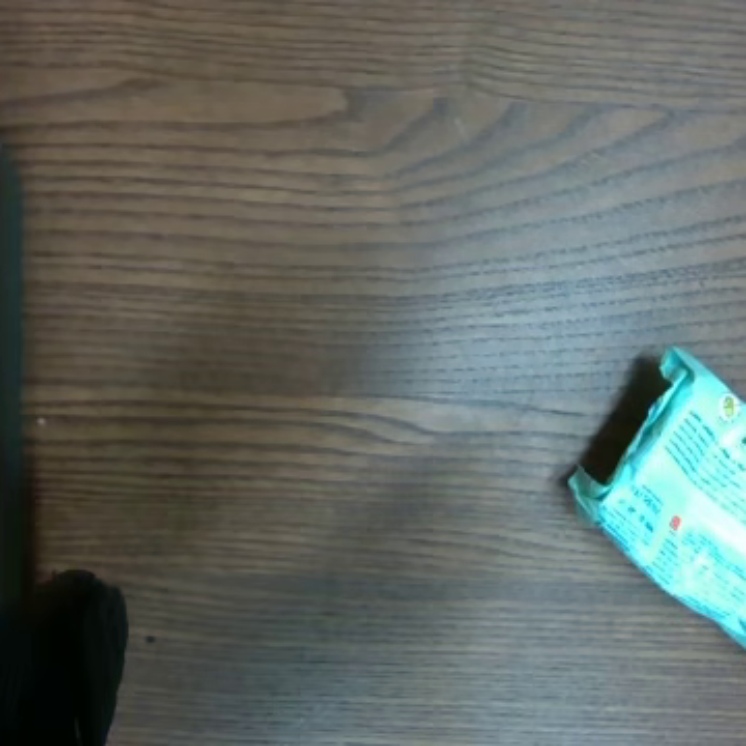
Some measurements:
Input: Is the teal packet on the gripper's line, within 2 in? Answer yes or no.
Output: No.
